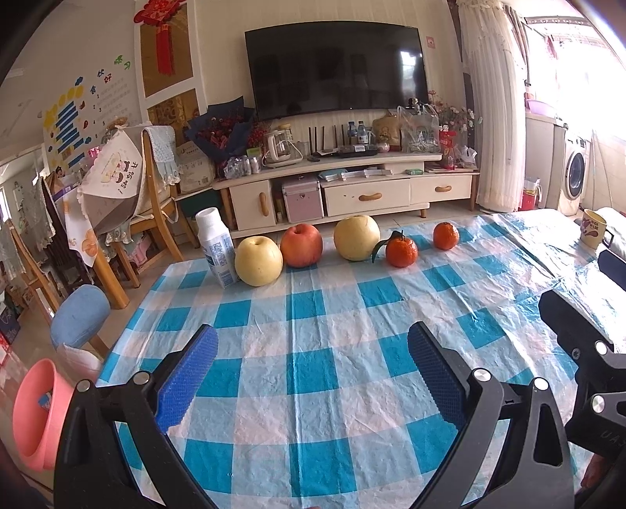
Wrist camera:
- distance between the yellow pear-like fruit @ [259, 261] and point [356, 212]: 1.17 metres
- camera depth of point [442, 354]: 0.08 metres
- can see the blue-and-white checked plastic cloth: Yes
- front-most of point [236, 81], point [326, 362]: Point [326, 362]
